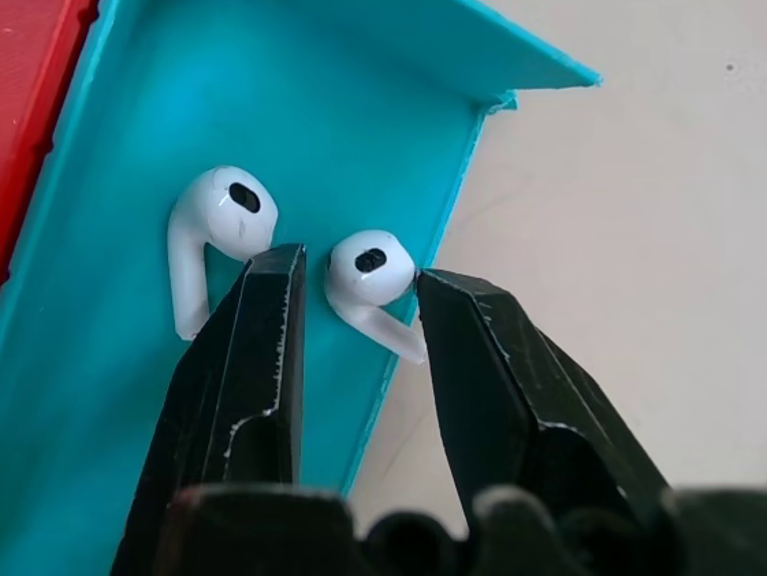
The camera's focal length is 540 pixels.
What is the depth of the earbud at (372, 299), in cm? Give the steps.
Real size ≈ 2.3 cm
Endpoints: (363, 231), (378, 342)
Apparent size = sqrt((378 - 363)^2 + (342 - 231)^2) = 112 px
Depth = focal length * real size / apparent size = 540 * 2.3 / 112 = 11.1 cm
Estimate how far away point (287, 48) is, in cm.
10.6
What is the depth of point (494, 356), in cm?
7.0
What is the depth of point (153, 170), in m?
0.100
